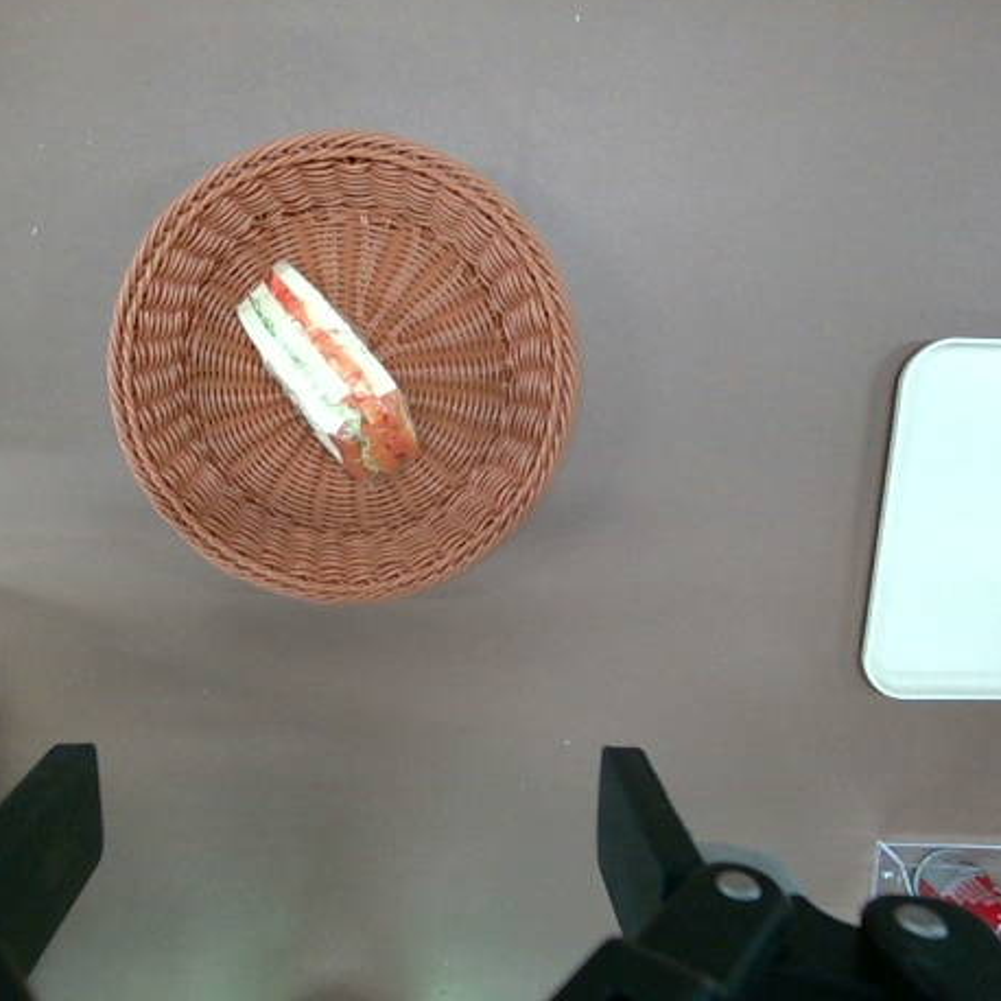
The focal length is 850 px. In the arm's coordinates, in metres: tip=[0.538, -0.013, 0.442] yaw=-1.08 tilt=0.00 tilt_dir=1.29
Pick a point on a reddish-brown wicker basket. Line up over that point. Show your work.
Reddish-brown wicker basket: at (409, 241)
Where the gripper would land: (398, 459)
Error right in the picture: about 0.009 m
Error up in the picture: about 0.147 m
Picture right, in the arm's axes = (cos(yaw), sin(yaw)) = (cos(-1.08), sin(-1.08)) = (0.471, -0.882)
Picture up, in the arm's axes = (-sin(yaw), cos(yaw)) = (0.882, 0.471)
Move = error right * picture right + error up * picture up = 0.009 * (0.471, -0.882) + 0.147 * (0.882, 0.471) = (0.134, 0.061) m
Target = tip + move = (0.538, -0.013) + (0.134, 0.061) = (0.672, 0.048) m
Length of the move = sqrt(0.134^2 + 0.061^2) = 0.147 m
Lined up already (within 0.02 m)? 0.147 >= 0.02, so no
